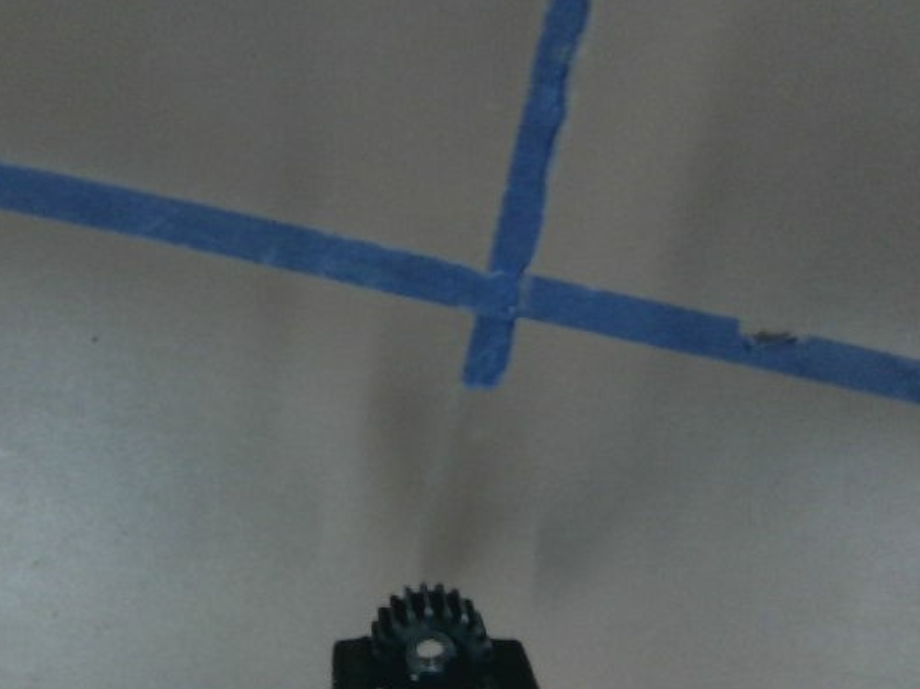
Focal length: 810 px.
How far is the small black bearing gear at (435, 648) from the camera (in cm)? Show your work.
Actual size ≈ 2.1 cm
Opposite edges: (376, 659), (489, 639)
Size in pixels = sqrt((489 - 376)^2 + (659 - 639)^2) = 115 px
Distance from the camera = focal length * actual size / size in pixels = 810 * 2.1 / 115 = 14.8 cm
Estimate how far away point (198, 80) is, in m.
0.173
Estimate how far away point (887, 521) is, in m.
0.195
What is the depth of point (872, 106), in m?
0.179
